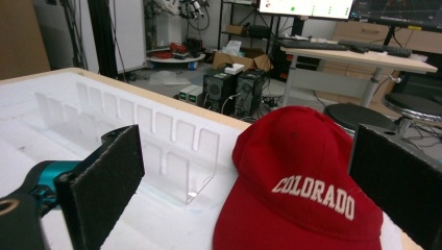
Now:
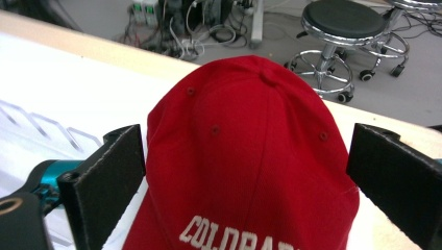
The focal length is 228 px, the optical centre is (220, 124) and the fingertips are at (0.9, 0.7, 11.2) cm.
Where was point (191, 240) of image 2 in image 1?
[281, 190]
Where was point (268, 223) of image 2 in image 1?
[330, 177]
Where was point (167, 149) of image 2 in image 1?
[256, 150]
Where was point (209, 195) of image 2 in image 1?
[292, 164]
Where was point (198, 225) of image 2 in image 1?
[285, 182]
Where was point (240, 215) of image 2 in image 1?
[314, 171]
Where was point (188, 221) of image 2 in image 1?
[277, 182]
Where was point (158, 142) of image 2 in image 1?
[251, 145]
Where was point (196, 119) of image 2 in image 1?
[279, 132]
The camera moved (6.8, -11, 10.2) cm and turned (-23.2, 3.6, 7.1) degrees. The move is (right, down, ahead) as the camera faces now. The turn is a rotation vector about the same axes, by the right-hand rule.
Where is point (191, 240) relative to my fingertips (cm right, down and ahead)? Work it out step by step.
In image 1: (281, 190)
Lens distortion: small
Corrected for the turn = (281, 190) rotated by (23.2, -3.6, -7.1) degrees = (266, 89)
Disparity in y = 89 - 240 = -151 px
Pixels from centre = 89 - 124 = -35 px
Depth = (focal length * move down - pixels from centre * move ahead) / disparity = (228 * (-11) - (-35) * 10.2) / (-151) = (-2508 - (-357)) / (-151) = -2151 / (-151) = 14.2 cm
Right of the camera = (x - centre x) * depth / focal length = (191 - 220) * 14.2 / 228 = -1.8 cm
Down from the camera = (y - centre y) * depth / focal length = (240 - 124) * 14.2 / 228 = 7.2 cm
Offset = (right, down, depth) - fingertips = (-1.8, 7.2, 14.2) - (0.9, 0.7, 11.2) = (-2.7, 6.5, 3.0) cm
Between the fingers? no
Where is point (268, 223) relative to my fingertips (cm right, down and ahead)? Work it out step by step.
In image 1: (330, 177)
Lens distortion: small
Corrected for the turn = (330, 177) rotated by (23.2, -3.6, -7.1) degrees = (313, 71)
Disparity in y = 71 - 223 = -152 px
Pixels from centre = 71 - 124 = -53 px
Depth = (focal length * move down - pixels from centre * move ahead) / disparity = (228 * (-11) - (-53) * 10.2) / (-152) = (-2508 - (-540.6)) / (-152) = -1967.4 / (-152) = 12.9 cm
Right of the camera = (x - centre x) * depth / focal length = (268 - 220) * 12.9 / 228 = 2.7 cm
Down from the camera = (y - centre y) * depth / focal length = (223 - 124) * 12.9 / 228 = 5.6 cm
Offset = (right, down, depth) - fingertips = (2.7, 5.6, 12.9) - (0.9, 0.7, 11.2) = (1.8, 4.9, 1.7) cm
Between the fingers? no
